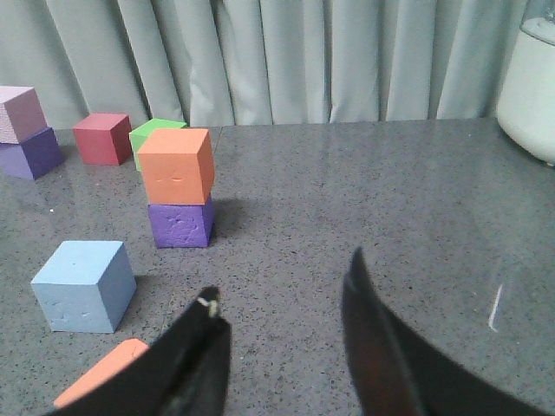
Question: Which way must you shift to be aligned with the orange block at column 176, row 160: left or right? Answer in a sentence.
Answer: Compared with the jaws, the orange block at column 176, row 160 is off to the left.

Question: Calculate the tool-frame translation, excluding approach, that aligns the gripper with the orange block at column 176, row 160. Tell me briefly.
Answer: Move 103 mm left and 44 mm down.

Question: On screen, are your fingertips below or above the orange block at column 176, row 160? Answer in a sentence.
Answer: The fingertips appear below the orange block at column 176, row 160 in the image.

